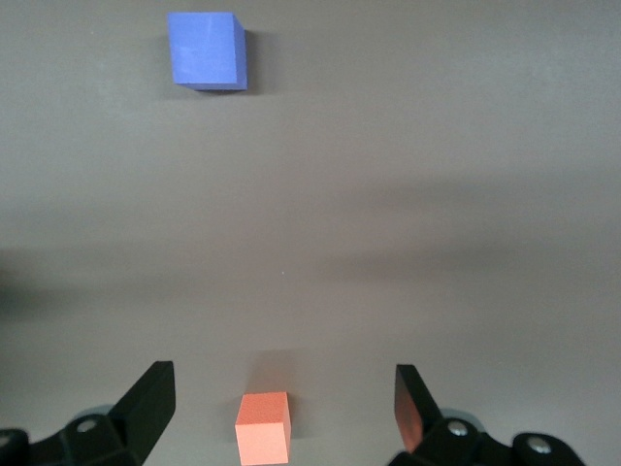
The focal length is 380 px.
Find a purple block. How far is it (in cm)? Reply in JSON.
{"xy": [206, 51], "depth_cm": 34.1}
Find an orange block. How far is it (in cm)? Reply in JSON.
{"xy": [264, 427], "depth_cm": 46.4}
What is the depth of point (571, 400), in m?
0.53
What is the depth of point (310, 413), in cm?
52.7
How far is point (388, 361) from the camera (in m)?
0.51
